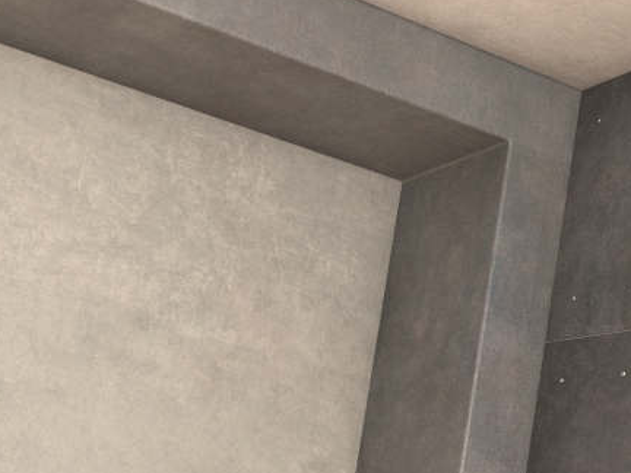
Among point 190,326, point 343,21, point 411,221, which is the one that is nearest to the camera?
point 343,21

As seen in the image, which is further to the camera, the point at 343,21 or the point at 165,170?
the point at 165,170

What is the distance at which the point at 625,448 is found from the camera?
444 centimetres

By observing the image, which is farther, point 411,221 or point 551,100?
point 411,221

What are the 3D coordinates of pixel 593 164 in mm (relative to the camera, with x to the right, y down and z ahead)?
(1051, -262, 5077)

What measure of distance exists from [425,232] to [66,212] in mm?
1483

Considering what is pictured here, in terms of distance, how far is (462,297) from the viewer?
16.6 feet

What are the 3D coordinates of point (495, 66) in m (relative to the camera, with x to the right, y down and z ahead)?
(0.68, -0.63, 5.09)

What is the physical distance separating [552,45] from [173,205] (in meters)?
1.54

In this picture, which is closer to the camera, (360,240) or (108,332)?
(108,332)

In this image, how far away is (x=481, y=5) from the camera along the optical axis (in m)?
4.74

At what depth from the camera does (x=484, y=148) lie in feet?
17.0

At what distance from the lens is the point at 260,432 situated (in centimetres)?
517

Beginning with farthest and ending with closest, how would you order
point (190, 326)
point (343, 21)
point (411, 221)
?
point (411, 221) > point (190, 326) > point (343, 21)

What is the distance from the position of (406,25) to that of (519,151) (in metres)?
0.65

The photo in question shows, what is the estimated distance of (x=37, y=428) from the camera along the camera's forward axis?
4719 millimetres

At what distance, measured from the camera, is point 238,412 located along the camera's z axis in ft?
16.9

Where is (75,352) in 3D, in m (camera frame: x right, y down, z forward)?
(-0.91, 0.43, 4.85)

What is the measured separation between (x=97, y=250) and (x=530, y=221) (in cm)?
166

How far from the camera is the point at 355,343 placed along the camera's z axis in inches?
215

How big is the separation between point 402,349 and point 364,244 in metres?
0.51

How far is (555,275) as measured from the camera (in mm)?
5074

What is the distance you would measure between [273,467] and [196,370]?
1.70ft
